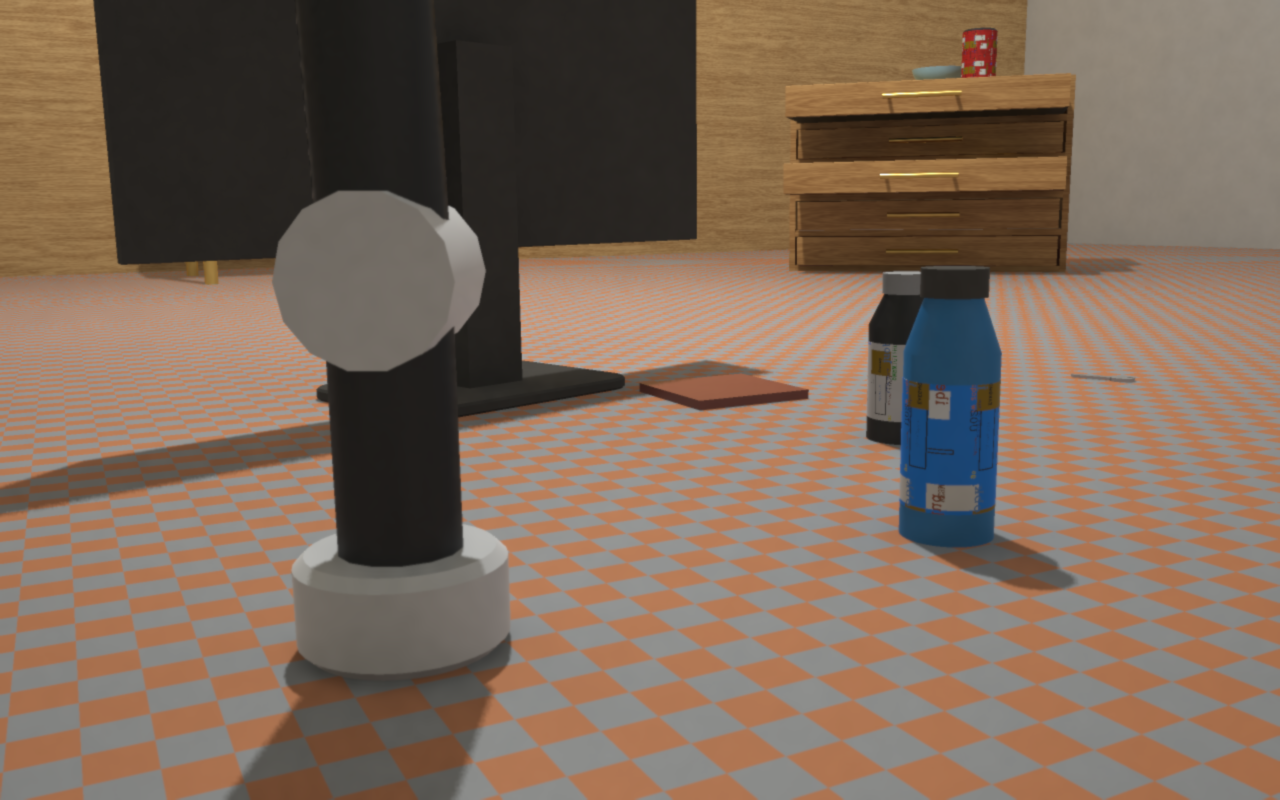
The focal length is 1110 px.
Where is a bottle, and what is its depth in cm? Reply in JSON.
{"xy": [950, 412], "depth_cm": 48.6}
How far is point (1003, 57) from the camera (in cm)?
419.5
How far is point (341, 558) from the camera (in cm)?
37.9
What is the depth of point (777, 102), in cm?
376.1
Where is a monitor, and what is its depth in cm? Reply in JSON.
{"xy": [517, 136], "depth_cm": 93.2}
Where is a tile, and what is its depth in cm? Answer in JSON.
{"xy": [723, 391], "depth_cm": 87.7}
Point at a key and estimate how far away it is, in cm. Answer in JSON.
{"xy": [1110, 378], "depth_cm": 95.0}
